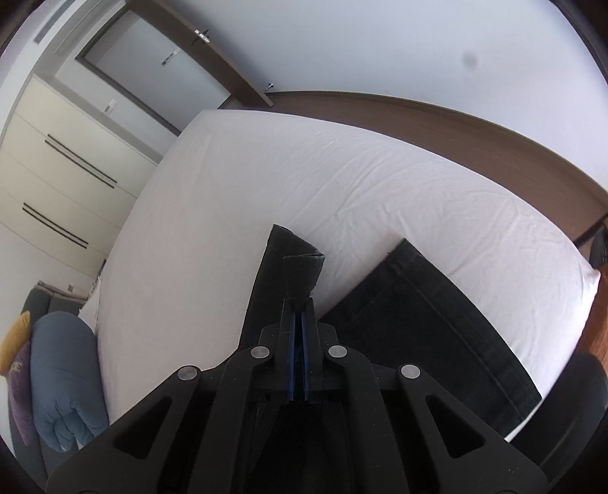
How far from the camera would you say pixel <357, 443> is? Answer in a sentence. The z-distance from the camera to pixel <357, 443> is 4.0 cm.
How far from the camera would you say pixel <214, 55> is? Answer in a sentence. The z-distance from the camera to pixel <214, 55> is 150.6 cm.
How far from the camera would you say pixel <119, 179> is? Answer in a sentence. The z-distance from the camera to pixel <119, 179> is 191.7 cm.
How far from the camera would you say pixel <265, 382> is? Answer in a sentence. The z-distance from the camera to pixel <265, 382> is 6.8 cm.
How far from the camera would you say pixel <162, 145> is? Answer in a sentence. The z-distance from the camera to pixel <162, 145> is 235.3 cm.
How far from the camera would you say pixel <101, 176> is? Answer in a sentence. The z-distance from the camera to pixel <101, 176> is 177.3 cm.
